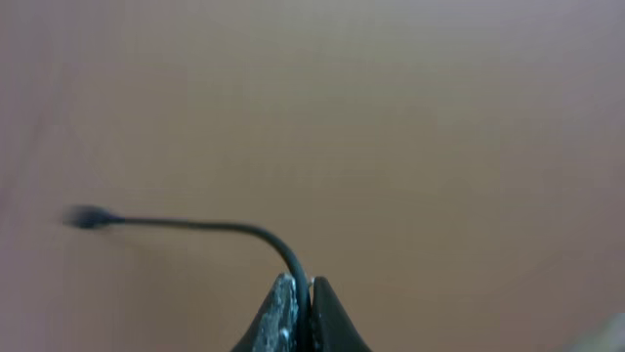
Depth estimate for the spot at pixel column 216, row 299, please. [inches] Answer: approximately 15.0 in
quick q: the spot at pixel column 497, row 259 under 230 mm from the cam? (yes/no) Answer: no
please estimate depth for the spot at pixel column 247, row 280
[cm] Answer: approximately 37.6 cm
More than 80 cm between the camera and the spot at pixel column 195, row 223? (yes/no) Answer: no
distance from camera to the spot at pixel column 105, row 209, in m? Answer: approximately 0.333 m
